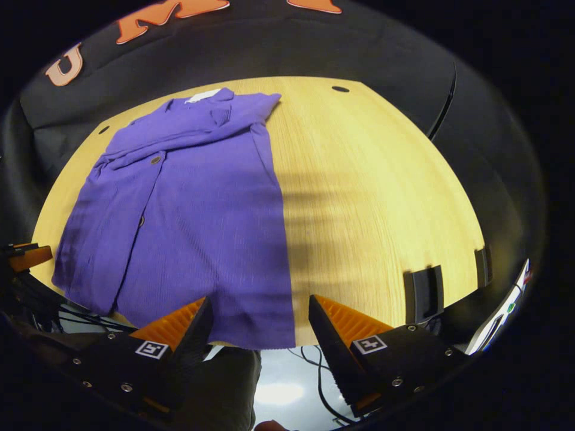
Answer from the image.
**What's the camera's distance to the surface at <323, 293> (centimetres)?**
About 17.5 cm from the camera.

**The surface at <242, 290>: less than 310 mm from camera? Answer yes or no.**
Yes.

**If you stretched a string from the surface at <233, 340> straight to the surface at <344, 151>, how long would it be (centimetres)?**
About 31.4 cm apart.

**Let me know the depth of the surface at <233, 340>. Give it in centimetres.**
Somewhere near 14.1 cm.

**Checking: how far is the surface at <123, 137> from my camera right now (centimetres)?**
The camera is 29.4 cm from the surface at <123, 137>.

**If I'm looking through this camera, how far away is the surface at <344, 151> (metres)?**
I'd say 0.281 m.

